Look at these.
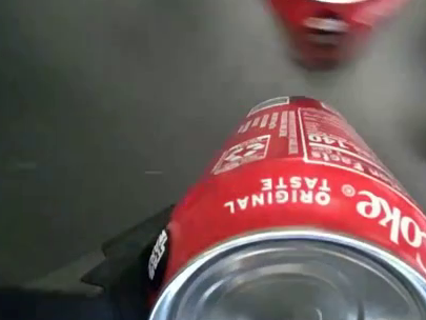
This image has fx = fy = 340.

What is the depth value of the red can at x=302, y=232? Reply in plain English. The red can at x=302, y=232 sits 0.058 metres from the camera.
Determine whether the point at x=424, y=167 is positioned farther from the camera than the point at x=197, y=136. No.
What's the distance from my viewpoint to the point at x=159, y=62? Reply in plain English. Relative to the camera, the point at x=159, y=62 sits at a depth of 0.268 metres.
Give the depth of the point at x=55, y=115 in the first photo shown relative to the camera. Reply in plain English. The point at x=55, y=115 in the first photo shown appears at a camera distance of 0.303 metres.
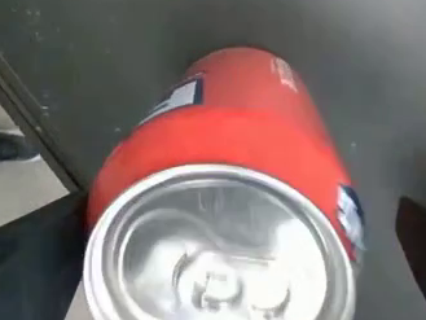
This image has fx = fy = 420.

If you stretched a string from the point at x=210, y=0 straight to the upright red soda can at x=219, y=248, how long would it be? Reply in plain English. The real-world distance between the point at x=210, y=0 and the upright red soda can at x=219, y=248 is approximately 0.126 metres.
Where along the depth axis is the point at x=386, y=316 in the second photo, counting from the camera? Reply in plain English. The camera is separated from the point at x=386, y=316 in the second photo by 0.234 metres.
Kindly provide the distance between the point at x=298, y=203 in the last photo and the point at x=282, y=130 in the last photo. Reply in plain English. The direct distance between the point at x=298, y=203 in the last photo and the point at x=282, y=130 in the last photo works out to 0.017 metres.
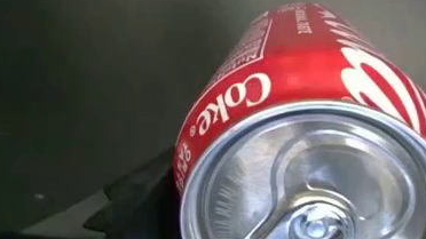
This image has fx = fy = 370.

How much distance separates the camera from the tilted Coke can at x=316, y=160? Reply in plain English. The distance between the lens and the tilted Coke can at x=316, y=160 is 0.069 metres.
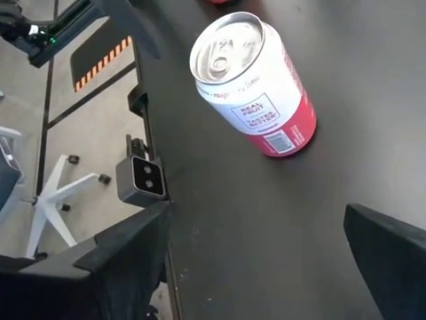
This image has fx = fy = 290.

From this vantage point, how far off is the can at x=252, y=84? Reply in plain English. Along the camera's viewing axis, the can at x=252, y=84 is 0.179 metres out.
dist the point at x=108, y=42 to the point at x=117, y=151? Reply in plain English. The distance of the point at x=108, y=42 from the point at x=117, y=151 is about 1.076 metres.
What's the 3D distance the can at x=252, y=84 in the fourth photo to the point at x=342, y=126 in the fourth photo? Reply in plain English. The Euclidean distance from the can at x=252, y=84 in the fourth photo to the point at x=342, y=126 in the fourth photo measures 0.117 metres.
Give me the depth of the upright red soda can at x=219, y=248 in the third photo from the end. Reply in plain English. The z-distance from the camera to the upright red soda can at x=219, y=248 in the third photo from the end is 0.086 metres.
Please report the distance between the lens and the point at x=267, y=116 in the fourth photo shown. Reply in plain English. In camera coordinates, the point at x=267, y=116 in the fourth photo shown has a depth of 0.203 metres.
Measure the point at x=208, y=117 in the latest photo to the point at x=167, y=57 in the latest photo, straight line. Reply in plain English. Between the point at x=208, y=117 in the latest photo and the point at x=167, y=57 in the latest photo, the distance is 0.145 metres.
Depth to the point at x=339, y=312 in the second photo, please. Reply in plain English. The photo places the point at x=339, y=312 in the second photo at a depth of 0.086 metres.
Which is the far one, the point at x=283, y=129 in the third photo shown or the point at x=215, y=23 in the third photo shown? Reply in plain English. Comparing how far the point at x=283, y=129 in the third photo shown and the point at x=215, y=23 in the third photo shown are from the camera, the farther is the point at x=215, y=23 in the third photo shown.
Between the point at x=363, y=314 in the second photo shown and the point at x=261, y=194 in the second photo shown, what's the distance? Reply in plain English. As the crow flies, the point at x=363, y=314 in the second photo shown to the point at x=261, y=194 in the second photo shown is 0.187 metres.
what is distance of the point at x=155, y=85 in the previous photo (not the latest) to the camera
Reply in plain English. The camera is separated from the point at x=155, y=85 in the previous photo (not the latest) by 0.324 metres.
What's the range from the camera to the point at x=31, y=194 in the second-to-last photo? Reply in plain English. Looking through the camera, the point at x=31, y=194 in the second-to-last photo is about 0.375 metres away.
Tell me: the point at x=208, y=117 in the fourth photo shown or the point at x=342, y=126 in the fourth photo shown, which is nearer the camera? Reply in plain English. From the camera's viewpoint, the closer of the point at x=208, y=117 in the fourth photo shown and the point at x=342, y=126 in the fourth photo shown is the point at x=342, y=126 in the fourth photo shown.
